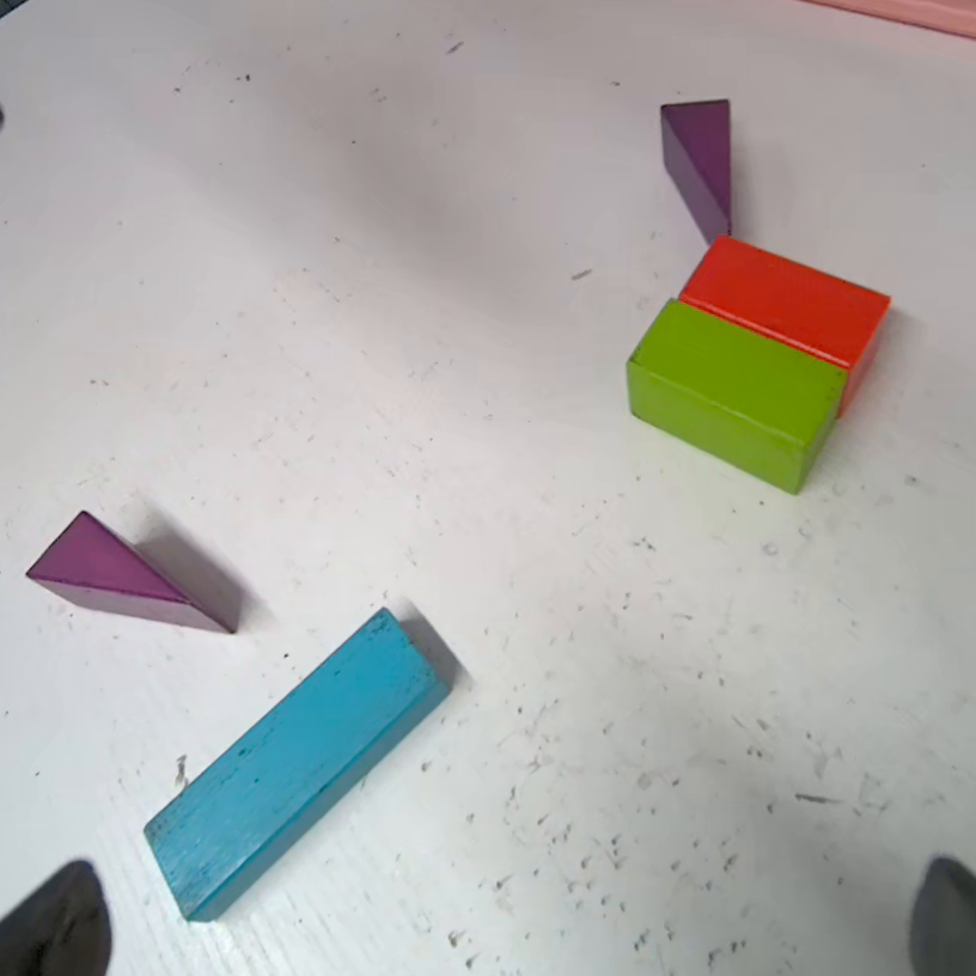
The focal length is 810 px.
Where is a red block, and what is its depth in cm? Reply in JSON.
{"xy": [792, 303], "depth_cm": 25.6}
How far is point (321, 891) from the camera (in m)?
0.228
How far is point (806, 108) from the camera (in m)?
0.335
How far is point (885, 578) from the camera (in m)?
0.239
